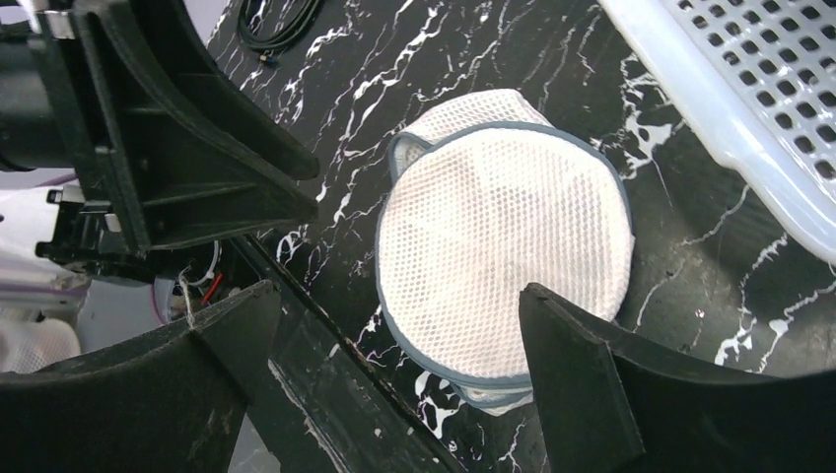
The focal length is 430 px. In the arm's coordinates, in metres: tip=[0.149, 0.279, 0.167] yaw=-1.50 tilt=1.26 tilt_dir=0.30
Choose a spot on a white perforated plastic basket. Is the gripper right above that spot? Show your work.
White perforated plastic basket: at (738, 54)
Where the gripper would land: (541, 329)
Error right in the picture ≈ 0.131 m
Error up in the picture ≈ 0.143 m
Picture right, in the arm's axes = (cos(yaw), sin(yaw)) = (cos(-1.50), sin(-1.50)) = (0.071, -0.997)
Picture up, in the arm's axes = (-sin(yaw), cos(yaw)) = (0.997, 0.071)
Move = error right × picture right + error up × picture up = 0.131 × (0.071, -0.997) + 0.143 × (0.997, 0.071) = (0.152, -0.120) m
New position = tip + move = (0.149, 0.279) + (0.152, -0.120) = (0.301, 0.159) m
Distance to move = √(0.152² + (-0.120)²) = 0.194 m
Lined up (within 0.02 m)? 0.194 ≥ 0.02, so no
